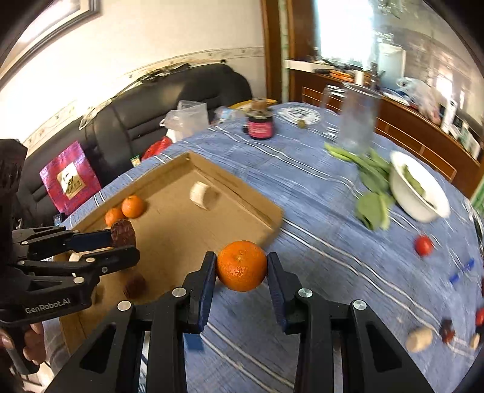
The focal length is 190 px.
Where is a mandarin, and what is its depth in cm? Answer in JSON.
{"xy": [242, 265], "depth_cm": 10.1}
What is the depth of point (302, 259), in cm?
19.8
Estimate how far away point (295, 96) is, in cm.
102.6
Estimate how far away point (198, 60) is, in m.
0.994
